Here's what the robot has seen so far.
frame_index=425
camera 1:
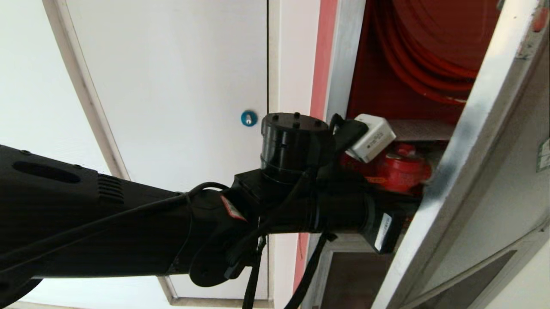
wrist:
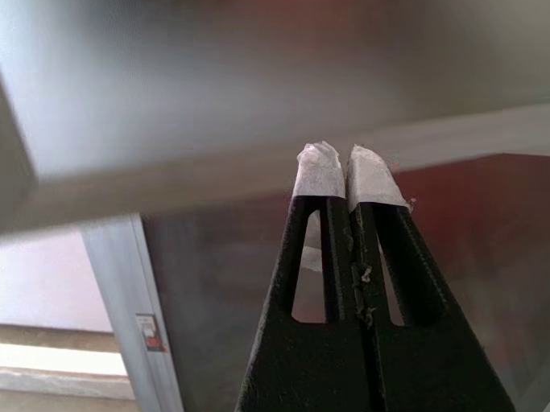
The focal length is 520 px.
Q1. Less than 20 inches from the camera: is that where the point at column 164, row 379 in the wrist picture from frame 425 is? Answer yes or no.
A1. no

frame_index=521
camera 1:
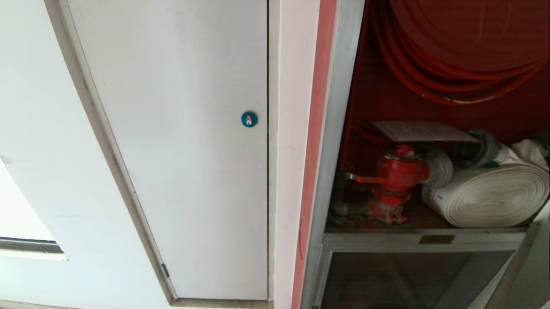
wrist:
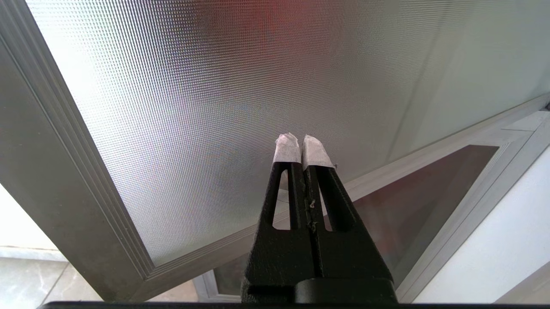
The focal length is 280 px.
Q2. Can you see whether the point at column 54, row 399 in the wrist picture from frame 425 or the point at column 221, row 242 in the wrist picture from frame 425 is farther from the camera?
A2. the point at column 54, row 399 in the wrist picture from frame 425

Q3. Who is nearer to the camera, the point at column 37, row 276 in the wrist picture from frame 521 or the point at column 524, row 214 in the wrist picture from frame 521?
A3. the point at column 524, row 214 in the wrist picture from frame 521

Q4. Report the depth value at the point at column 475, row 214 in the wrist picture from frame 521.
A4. 20.3 inches

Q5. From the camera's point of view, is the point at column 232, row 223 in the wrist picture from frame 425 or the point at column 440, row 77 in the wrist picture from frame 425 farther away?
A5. the point at column 232, row 223 in the wrist picture from frame 425

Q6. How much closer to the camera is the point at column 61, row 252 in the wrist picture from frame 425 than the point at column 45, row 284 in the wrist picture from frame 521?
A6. 6.6 inches

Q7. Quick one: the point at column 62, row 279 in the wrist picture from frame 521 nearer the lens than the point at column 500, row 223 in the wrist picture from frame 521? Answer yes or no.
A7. no

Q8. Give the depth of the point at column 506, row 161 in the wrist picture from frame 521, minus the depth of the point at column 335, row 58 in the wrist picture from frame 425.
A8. 3.3 inches

